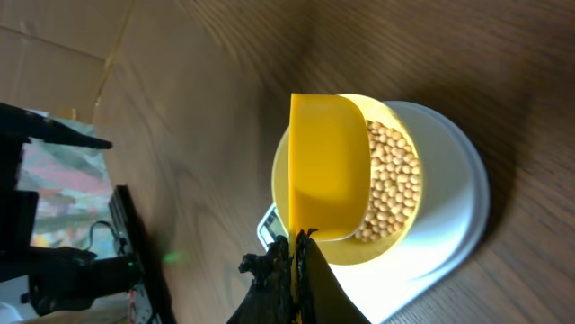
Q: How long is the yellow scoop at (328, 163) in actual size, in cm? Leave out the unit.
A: 6.0
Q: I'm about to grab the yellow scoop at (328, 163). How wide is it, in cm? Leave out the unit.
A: 3.3
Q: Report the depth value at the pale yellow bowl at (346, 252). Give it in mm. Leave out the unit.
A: 211
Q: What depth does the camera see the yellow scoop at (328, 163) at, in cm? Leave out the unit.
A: 11.3
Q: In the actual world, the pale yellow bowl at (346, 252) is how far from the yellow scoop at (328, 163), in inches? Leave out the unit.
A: 4.8
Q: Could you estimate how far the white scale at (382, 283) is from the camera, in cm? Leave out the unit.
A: 23.3
